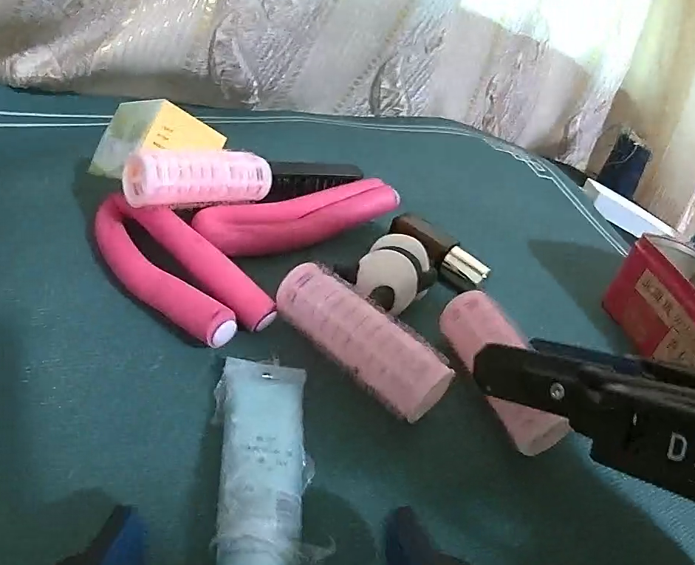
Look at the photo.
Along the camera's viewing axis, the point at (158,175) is 18 cm out.
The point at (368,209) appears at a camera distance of 24 cm.
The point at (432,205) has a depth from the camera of 33 cm.
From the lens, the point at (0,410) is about 12 cm away.
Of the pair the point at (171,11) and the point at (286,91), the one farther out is the point at (286,91).
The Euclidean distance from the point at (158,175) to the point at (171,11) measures 24 cm.
